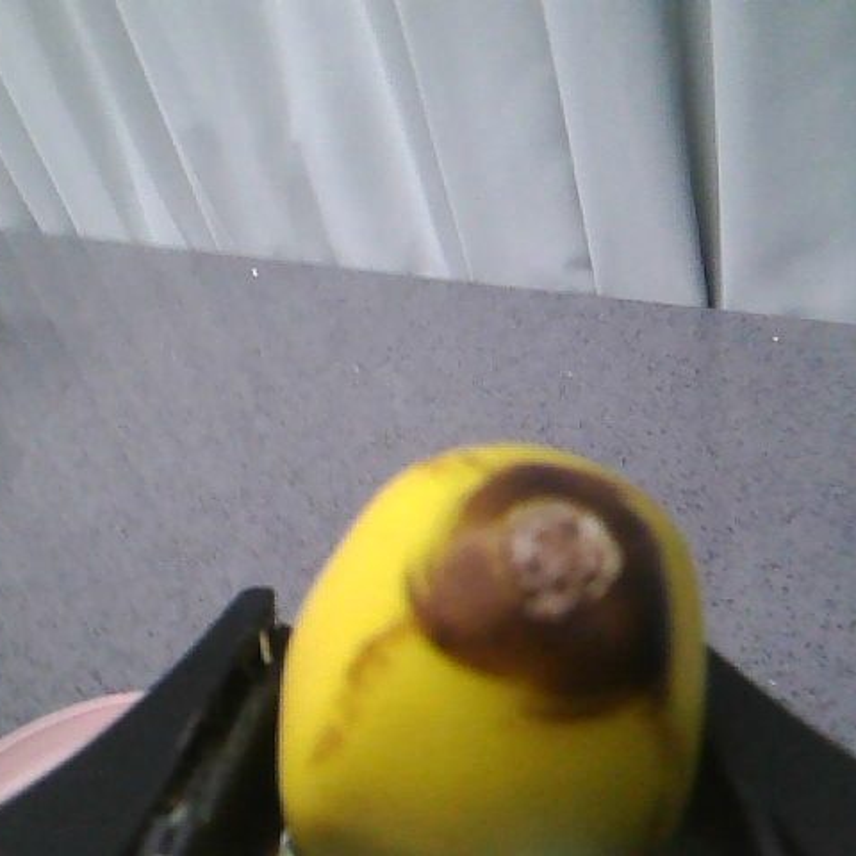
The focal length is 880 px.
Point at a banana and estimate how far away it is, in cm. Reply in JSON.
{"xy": [494, 660], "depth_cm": 6.8}
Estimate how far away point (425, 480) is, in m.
0.08
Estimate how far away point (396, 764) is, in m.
0.07
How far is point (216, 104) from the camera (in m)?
0.78
